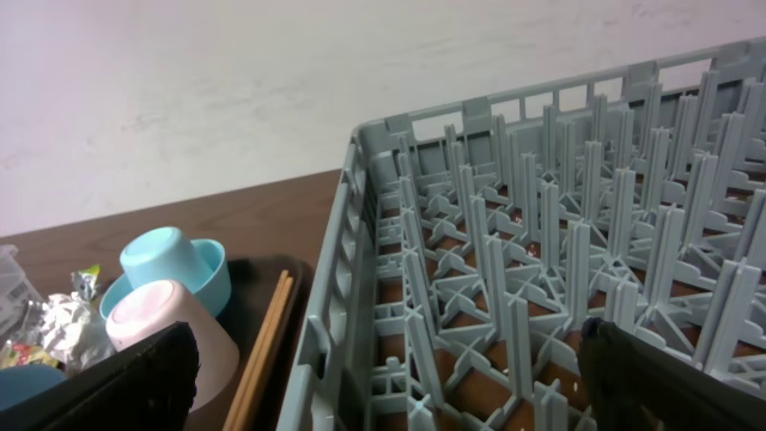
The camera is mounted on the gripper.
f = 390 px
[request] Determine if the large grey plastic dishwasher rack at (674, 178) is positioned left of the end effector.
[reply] nope
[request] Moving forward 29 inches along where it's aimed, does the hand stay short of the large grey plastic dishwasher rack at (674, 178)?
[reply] nope
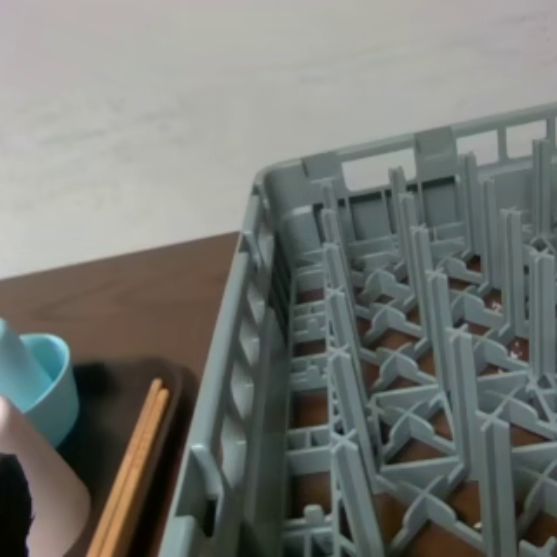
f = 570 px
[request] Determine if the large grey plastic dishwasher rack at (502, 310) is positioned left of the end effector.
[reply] nope
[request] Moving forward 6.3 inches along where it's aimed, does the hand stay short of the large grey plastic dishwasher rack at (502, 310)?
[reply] yep
